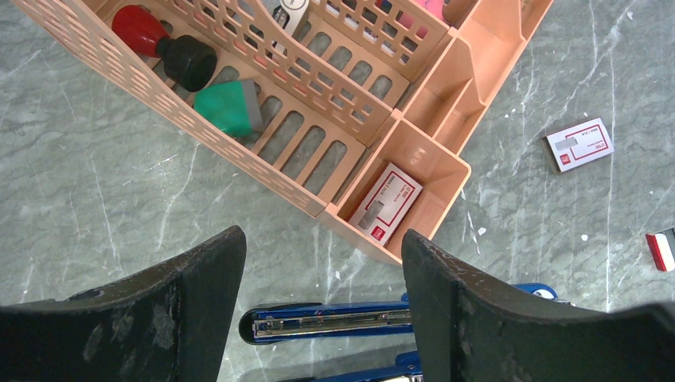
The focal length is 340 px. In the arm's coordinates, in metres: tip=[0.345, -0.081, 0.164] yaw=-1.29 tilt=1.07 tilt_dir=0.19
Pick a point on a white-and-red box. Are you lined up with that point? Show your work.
White-and-red box: pixel (392, 195)
Where the gripper would land if lowered straight down: (302, 242)
Offset right in the image: about 0.076 m
Offset up in the image: about 0.041 m
Image right, in the arm's axes = (cos(yaw), sin(yaw)) = (cos(-1.29), sin(-1.29)) = (0.277, -0.961)
Image up, in the arm's axes = (-sin(yaw), cos(yaw)) = (0.961, 0.277)
Move = offset right * image right + offset up * image up = 0.076 * (0.277, -0.961) + 0.041 * (0.961, 0.277) = (0.060, -0.062) m
New position = tip + move = (0.345, -0.081) + (0.060, -0.062) = (0.405, -0.143) m
Length of the move = sqrt(0.060^2 + (-0.062)^2) = 0.086 m
Lined up (within 0.02 m)? 0.086 >= 0.02, so no
